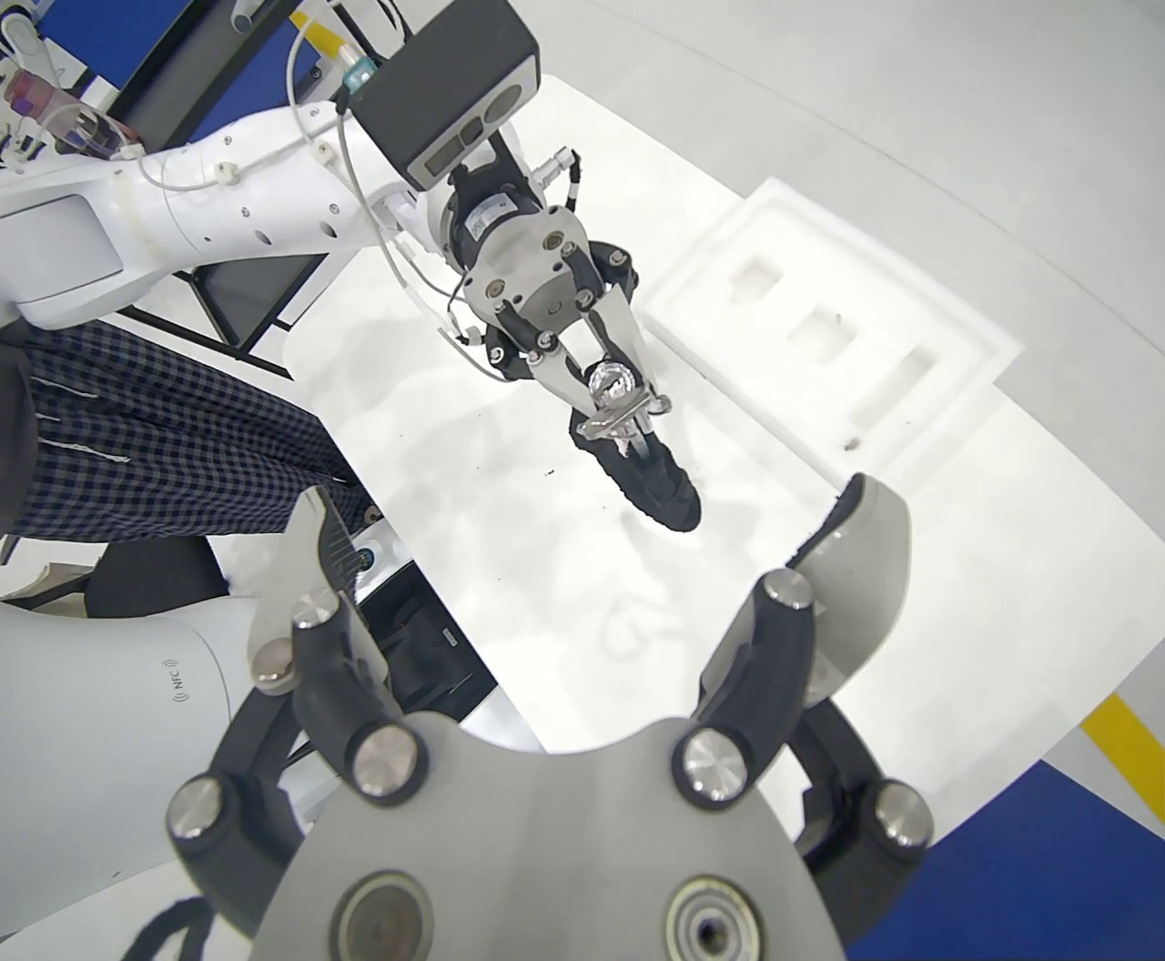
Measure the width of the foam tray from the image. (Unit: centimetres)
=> Around 21.6 cm
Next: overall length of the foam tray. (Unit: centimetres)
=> Around 31.3 cm
